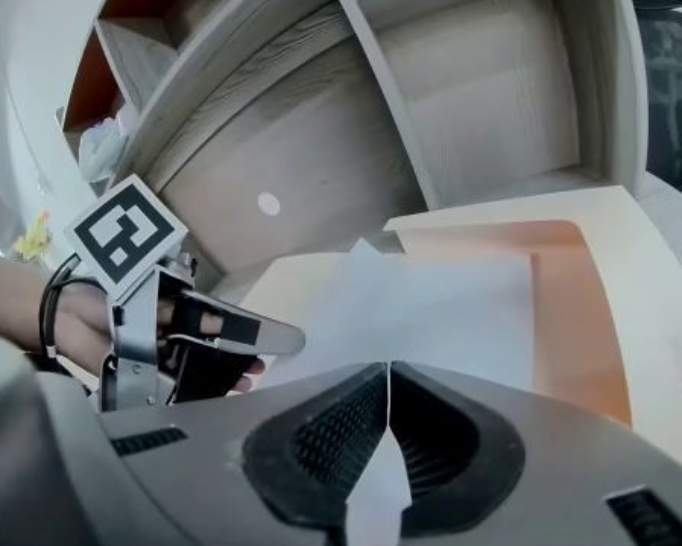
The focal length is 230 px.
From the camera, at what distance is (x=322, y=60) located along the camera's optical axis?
0.810ft

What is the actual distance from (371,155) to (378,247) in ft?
0.471

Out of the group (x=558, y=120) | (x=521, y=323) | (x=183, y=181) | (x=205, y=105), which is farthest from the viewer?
(x=183, y=181)

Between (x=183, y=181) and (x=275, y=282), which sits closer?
(x=275, y=282)

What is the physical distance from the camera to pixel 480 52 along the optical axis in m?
0.179

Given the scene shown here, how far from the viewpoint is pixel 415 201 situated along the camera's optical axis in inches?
13.89

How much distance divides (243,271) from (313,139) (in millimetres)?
373

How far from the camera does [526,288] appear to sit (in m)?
0.155

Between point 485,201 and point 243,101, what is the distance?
412 mm

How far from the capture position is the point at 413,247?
0.267 meters

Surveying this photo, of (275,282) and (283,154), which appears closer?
(283,154)

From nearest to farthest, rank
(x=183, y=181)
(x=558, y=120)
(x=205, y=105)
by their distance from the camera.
(x=558, y=120), (x=205, y=105), (x=183, y=181)

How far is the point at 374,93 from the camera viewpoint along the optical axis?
26.2 cm

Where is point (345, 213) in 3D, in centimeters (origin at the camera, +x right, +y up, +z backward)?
(0.6, 10.7, -41.0)

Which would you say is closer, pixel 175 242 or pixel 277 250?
pixel 175 242

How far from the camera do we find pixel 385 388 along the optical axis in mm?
102

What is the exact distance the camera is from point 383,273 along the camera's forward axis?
0.268 meters

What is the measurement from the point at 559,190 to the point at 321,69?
1.245ft

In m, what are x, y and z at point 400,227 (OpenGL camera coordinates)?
(0.063, 0.049, -0.238)

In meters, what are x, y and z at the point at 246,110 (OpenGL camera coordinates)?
(-0.167, 0.261, -0.325)

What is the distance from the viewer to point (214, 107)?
0.320m

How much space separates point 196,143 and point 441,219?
0.459 m

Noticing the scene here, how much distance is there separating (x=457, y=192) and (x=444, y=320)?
0.238m
